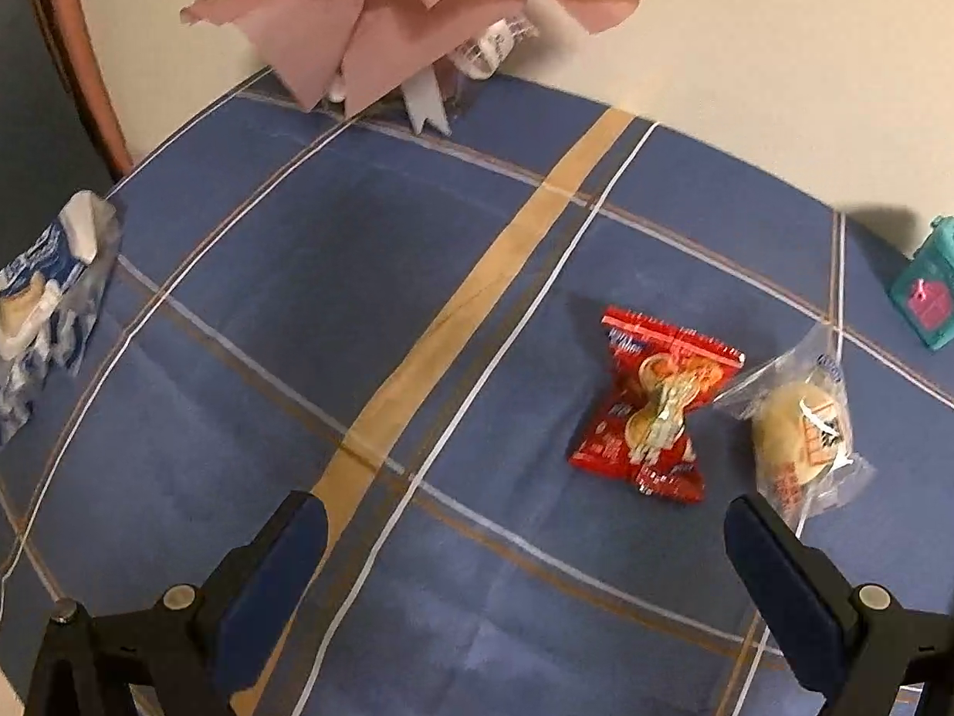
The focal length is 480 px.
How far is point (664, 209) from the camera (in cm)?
33.5
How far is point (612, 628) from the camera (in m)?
0.197
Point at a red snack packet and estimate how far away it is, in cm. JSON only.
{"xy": [668, 368], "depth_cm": 21.7}
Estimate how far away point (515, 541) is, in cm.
21.6
